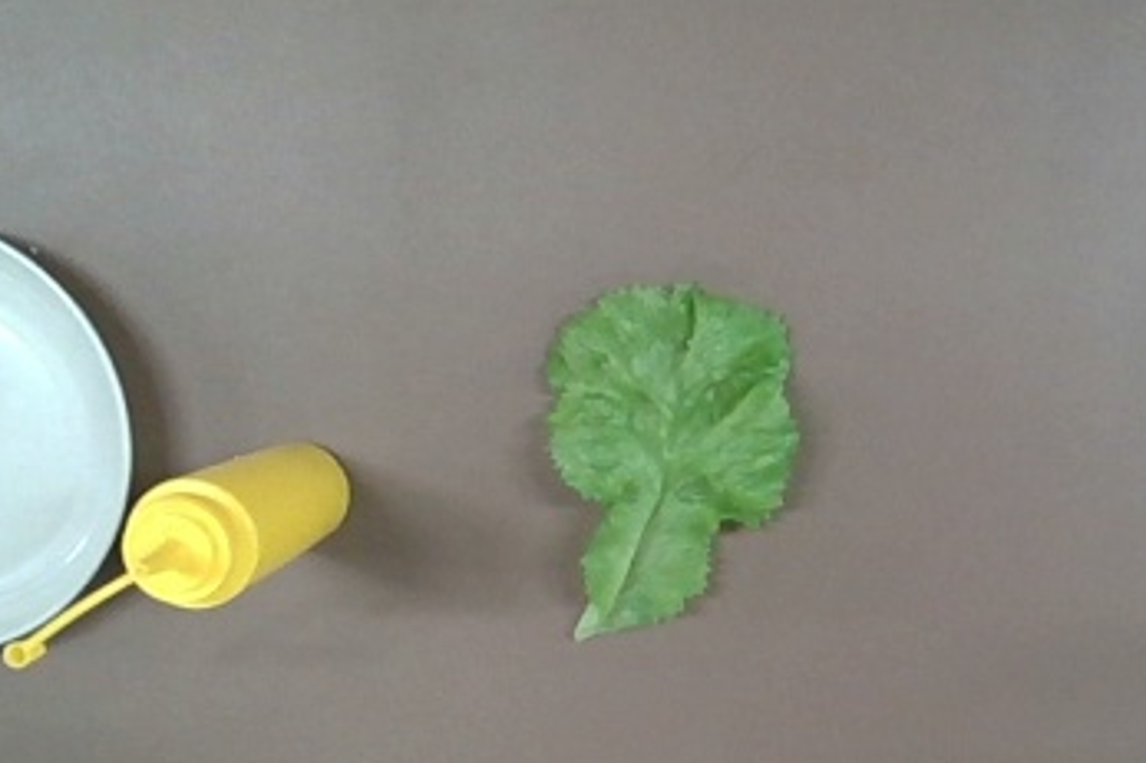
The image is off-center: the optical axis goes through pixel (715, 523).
Q: With axes x right, y down, z forward, give the vector in inches that goes from the camera to the green lettuce leaf.
A: (-0.7, -1.5, 22.4)
Q: Could you estimate the x, y, z coordinates of the yellow squeeze bottle relative to the camera? I'd like them in inches, and the axes are x right, y down, z forward.
A: (-6.7, 0.1, 18.0)
